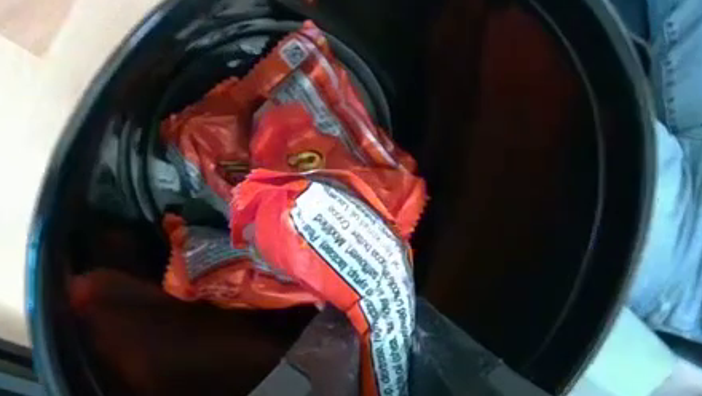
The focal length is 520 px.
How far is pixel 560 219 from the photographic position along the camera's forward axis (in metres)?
0.154

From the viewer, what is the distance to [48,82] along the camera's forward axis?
0.586ft

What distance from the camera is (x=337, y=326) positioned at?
86 millimetres

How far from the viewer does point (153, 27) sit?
8.4 cm

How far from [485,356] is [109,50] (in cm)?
16.9

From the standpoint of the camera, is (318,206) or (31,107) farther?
(31,107)

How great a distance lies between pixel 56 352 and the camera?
92 millimetres

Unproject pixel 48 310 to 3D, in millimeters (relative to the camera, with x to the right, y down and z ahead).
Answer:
(-55, 20, 89)

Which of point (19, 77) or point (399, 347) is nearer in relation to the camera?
point (399, 347)

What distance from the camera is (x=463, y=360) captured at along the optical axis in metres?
0.075

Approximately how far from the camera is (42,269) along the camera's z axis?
0.280ft

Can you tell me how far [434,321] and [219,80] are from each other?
0.408 feet

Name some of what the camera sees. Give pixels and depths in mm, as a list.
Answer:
- orange-red candy [375,361]: 87 mm

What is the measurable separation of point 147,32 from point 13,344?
0.181 m

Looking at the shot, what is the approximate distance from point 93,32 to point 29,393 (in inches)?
5.63

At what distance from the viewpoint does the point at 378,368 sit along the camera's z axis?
8.7 cm

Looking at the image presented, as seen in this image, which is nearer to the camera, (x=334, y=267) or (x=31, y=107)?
(x=334, y=267)

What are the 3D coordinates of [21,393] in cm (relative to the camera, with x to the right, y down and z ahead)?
(-13.2, 7.8, 19.5)
